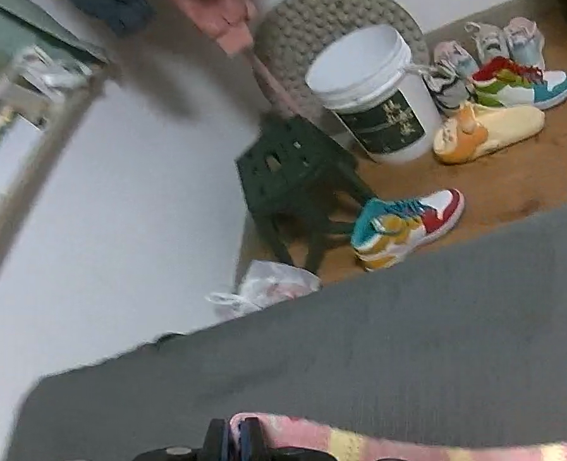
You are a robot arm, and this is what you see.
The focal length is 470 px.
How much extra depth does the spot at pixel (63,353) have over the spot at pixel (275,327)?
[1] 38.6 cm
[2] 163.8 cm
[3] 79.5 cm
[1]
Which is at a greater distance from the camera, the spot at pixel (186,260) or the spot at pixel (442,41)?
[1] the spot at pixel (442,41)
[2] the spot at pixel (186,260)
[1]
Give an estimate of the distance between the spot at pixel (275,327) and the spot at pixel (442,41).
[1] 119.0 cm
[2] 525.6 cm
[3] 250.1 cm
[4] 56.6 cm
[1]
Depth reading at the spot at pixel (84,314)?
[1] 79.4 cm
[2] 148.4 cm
[1]
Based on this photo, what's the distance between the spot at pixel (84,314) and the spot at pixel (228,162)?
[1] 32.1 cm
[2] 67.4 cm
[2]
